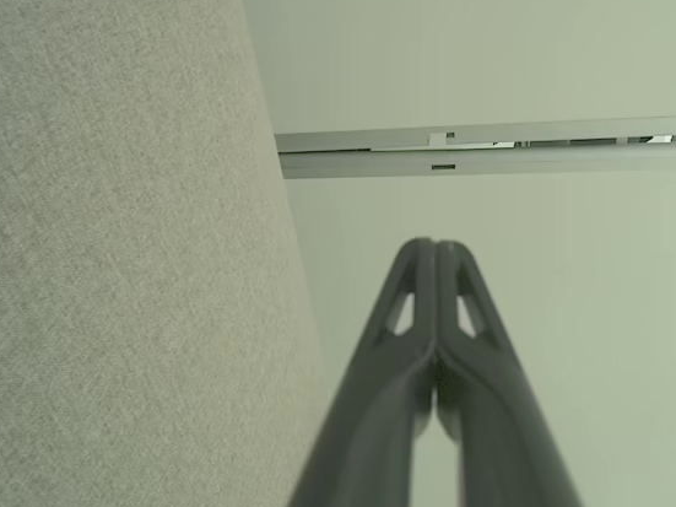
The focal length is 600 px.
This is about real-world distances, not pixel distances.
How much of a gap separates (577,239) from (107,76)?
700 mm

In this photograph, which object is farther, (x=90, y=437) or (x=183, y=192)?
(x=183, y=192)

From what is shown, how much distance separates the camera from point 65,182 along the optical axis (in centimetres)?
23.3

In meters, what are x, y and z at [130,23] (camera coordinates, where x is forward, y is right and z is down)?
(0.272, -0.091, -0.101)

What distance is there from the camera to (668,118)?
2.292ft

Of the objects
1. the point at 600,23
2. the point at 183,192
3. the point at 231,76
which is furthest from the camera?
the point at 600,23

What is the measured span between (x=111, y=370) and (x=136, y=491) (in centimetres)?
6.1

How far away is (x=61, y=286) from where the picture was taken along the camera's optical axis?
233 mm

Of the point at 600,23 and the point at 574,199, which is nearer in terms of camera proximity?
the point at 600,23

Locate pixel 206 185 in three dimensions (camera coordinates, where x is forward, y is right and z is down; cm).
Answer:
(34.8, -7.3, -3.8)

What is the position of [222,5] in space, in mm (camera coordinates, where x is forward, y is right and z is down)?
(372, -70, -152)

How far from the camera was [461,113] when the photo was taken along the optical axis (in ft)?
2.440

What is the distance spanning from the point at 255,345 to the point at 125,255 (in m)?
0.163

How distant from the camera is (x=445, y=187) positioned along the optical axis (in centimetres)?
79.7

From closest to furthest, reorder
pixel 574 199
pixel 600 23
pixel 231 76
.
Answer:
pixel 231 76, pixel 600 23, pixel 574 199

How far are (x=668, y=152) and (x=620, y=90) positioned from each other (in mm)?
106

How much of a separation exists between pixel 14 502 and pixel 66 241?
0.091 meters

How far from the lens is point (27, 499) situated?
22.2 cm

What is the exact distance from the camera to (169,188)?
305mm

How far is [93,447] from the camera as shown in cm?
25.3

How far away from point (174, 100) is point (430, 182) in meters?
0.526

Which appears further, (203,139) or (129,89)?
(203,139)

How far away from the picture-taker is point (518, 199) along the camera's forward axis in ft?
2.596
